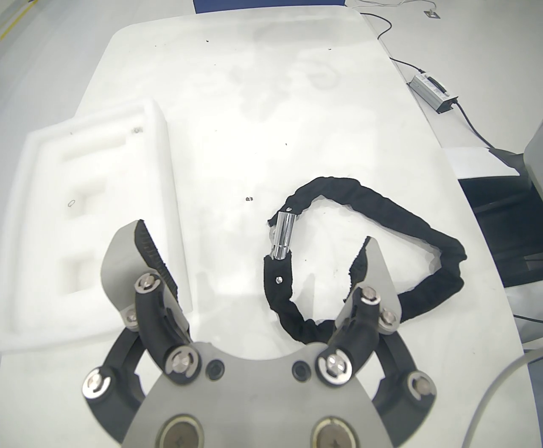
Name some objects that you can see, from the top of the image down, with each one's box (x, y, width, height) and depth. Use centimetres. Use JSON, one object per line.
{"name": "silver power adapter", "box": [408, 72, 50, 42], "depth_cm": 107.7}
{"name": "white foam tray", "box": [0, 100, 192, 251], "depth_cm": 25.5}

